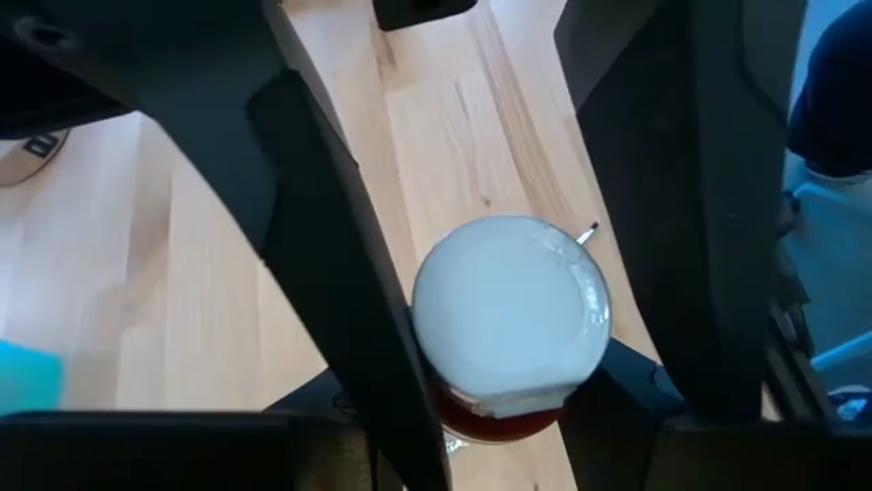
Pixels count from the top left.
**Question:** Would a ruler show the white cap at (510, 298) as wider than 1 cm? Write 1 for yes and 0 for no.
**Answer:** 1

